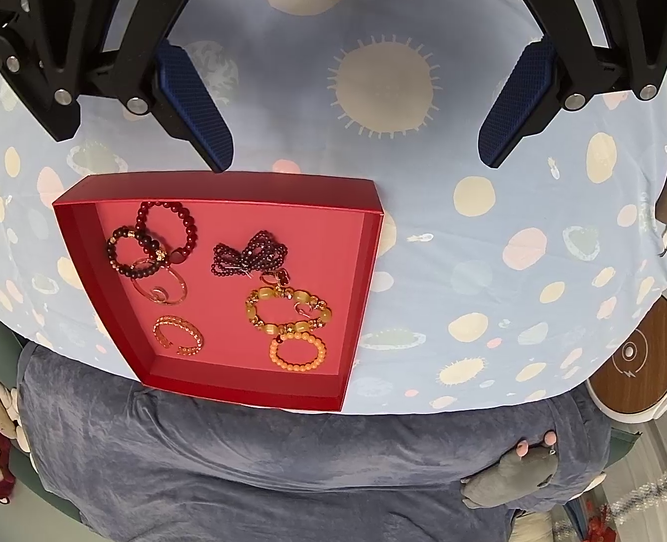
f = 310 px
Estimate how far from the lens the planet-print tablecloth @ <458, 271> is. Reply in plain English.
The estimated depth of the planet-print tablecloth @ <458, 271> from the camera is 251 mm.
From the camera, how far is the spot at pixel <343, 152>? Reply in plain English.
In this image, the depth of the spot at pixel <343, 152> is roughly 189 mm.
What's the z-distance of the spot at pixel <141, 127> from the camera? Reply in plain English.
Relative to the camera, the spot at pixel <141, 127> sits at a depth of 170 mm.
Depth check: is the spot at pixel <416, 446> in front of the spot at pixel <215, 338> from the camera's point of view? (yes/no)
No
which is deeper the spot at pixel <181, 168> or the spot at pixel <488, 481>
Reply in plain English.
Of the spot at pixel <181, 168> and the spot at pixel <488, 481>, the more remote from the camera is the spot at pixel <488, 481>.
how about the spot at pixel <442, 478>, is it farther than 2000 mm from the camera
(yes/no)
No
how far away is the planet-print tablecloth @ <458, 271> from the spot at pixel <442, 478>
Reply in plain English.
The spot at pixel <442, 478> and the planet-print tablecloth @ <458, 271> are 1084 mm apart.
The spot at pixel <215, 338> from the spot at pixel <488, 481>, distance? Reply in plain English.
The straight-line distance between the spot at pixel <215, 338> and the spot at pixel <488, 481> is 1098 mm.
